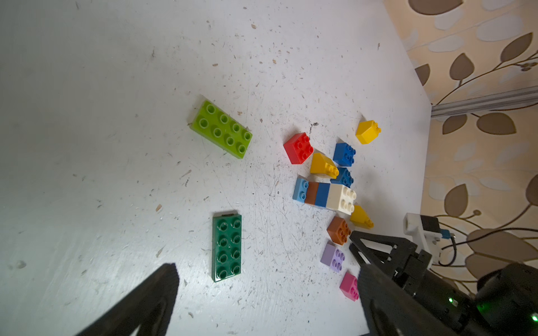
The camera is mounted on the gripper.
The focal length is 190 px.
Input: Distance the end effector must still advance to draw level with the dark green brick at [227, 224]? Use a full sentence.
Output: Along the gripper's pointing direction, the dark green brick at [227, 224] lies ahead of the fingertips by 9.2cm.
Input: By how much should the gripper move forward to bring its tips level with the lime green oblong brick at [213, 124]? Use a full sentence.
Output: Depth-wise, along the approach, the lime green oblong brick at [213, 124] lies in front of the fingers by 13.2cm.
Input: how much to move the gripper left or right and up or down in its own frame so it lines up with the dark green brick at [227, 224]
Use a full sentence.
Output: The in-plane displacement from the gripper axis to the dark green brick at [227, 224] amounts to 4.4cm to the left and 5.4cm down.
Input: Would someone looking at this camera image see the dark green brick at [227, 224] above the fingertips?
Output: Yes.
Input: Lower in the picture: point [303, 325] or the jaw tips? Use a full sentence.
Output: In the picture, point [303, 325] appears lower than the jaw tips.
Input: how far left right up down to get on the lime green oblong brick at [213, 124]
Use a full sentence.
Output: The alignment correction needed for the lime green oblong brick at [213, 124] in the gripper frame is 5.6cm to the left and 3.8cm up.
